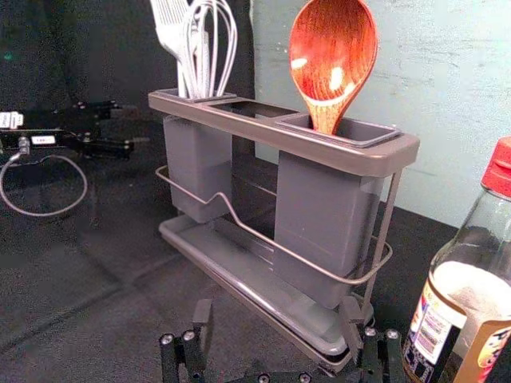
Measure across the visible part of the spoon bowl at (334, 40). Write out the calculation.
Physical size ≈ 5.6 cm
Opposite edges: (291, 67), (372, 67)
Size in the image = 372 − 291 = 81 px
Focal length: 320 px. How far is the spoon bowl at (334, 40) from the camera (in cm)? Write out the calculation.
Distance from the camera = focal length × physical size / size in the image = 320 × 5.6 / 81 = 22.1 cm
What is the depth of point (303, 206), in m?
0.208
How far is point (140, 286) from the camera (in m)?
0.295
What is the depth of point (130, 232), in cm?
37.1
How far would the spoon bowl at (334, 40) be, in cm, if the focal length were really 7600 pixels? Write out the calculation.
Distance from the camera = focal length × physical size / size in the image = 7600 × 5.6 / 81 = 525.4 cm
